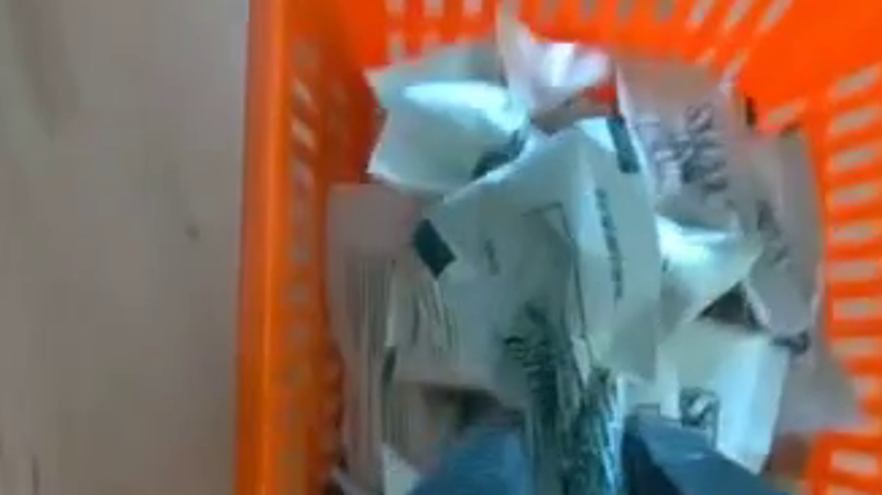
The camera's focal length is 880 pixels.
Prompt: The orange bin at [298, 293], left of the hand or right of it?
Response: left

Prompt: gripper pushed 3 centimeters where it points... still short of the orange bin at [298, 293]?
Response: yes

